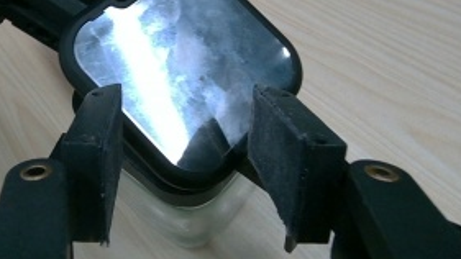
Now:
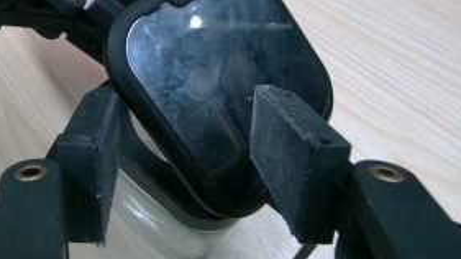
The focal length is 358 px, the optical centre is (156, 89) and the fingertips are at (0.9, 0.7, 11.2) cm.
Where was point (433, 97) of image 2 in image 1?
[453, 62]
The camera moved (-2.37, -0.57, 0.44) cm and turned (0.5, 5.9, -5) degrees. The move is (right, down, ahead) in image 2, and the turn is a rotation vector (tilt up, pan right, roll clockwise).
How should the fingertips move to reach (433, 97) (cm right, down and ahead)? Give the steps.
Match in image 1: (453, 62)
Lens distortion: small
With the camera's turn undone = (453, 62) rotated by (-0.5, -5.9, 5) degrees = (396, 90)
Shift in x = 396 − 433 = -37 px
Pixels from centre = 396 − 156 = 240 px
Depth = (focal length × move right − pixels from centre × move ahead) ÷ shift = (358 × (-2.37) − 240 × 0.44) ÷ (-37) = (-848.46 − 105.6) ÷ (-37) = -954.06 ÷ (-37) = 25.8 cm
Right of the camera ≈ 20.2 cm
Down from the camera ≈ 0.6 cm
From the fingertips = (right, down, depth) − fingertips = (20.2, 0.6, 25.8) − (0.9, 0.7, 11.2) = (19.3, -0.1, 14.6) cm
Between the fingers? no
